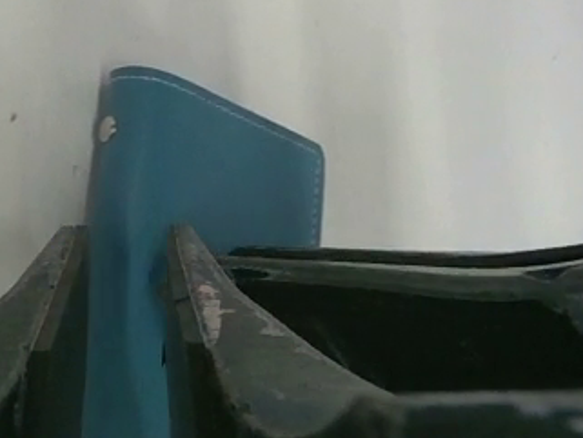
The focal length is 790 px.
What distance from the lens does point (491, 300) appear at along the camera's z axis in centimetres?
14.1

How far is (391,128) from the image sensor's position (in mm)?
301

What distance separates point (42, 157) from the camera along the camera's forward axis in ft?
0.576

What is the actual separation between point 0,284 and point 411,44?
0.209 meters

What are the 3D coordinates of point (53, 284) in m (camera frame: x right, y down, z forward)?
(-0.033, 0.009, 0.106)

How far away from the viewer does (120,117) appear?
0.601 feet

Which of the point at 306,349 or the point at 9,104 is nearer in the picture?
the point at 306,349

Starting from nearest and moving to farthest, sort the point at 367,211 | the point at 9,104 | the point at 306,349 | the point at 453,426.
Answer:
the point at 453,426 → the point at 306,349 → the point at 9,104 → the point at 367,211

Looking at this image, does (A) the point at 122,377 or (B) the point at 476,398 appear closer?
(B) the point at 476,398

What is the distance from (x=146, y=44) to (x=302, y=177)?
6.0cm

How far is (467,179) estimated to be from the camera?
1.136 ft

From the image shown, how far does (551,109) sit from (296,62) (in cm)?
21.2

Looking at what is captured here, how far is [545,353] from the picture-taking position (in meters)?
0.139

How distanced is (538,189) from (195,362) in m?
0.339

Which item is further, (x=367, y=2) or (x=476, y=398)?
(x=367, y=2)

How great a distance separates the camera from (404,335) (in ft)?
0.492

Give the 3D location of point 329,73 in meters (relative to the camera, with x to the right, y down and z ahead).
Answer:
(0.012, -0.050, 0.272)

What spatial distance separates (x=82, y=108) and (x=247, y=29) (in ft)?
0.237

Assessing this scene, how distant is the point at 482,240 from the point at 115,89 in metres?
0.207

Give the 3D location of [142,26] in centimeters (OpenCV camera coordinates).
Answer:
(-4.0, -5.2, 20.5)

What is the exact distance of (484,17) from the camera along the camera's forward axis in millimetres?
377

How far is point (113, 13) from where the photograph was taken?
0.644 feet

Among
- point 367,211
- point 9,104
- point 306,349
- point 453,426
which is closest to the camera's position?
point 453,426
